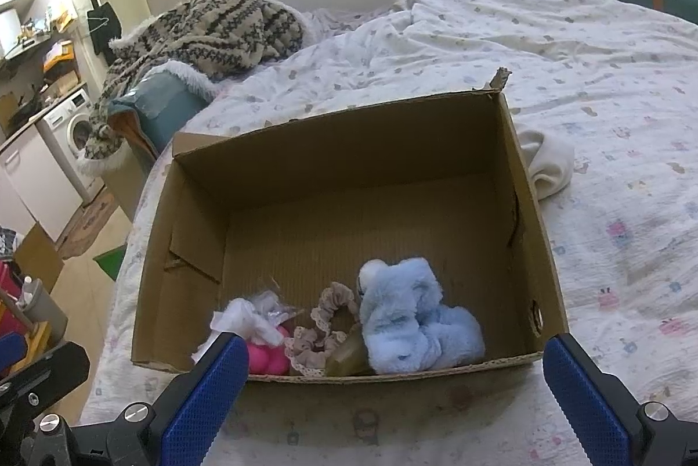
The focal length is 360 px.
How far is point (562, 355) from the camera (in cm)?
9.2
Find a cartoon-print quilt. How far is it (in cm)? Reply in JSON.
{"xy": [691, 211], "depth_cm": 28.1}
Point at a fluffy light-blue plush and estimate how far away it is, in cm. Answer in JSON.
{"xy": [413, 315], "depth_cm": 22.2}
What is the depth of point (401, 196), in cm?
33.2
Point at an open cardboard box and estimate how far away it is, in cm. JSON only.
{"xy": [535, 239], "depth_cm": 20.1}
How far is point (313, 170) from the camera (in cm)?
30.9
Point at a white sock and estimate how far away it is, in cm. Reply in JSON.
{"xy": [547, 164], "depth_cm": 31.8}
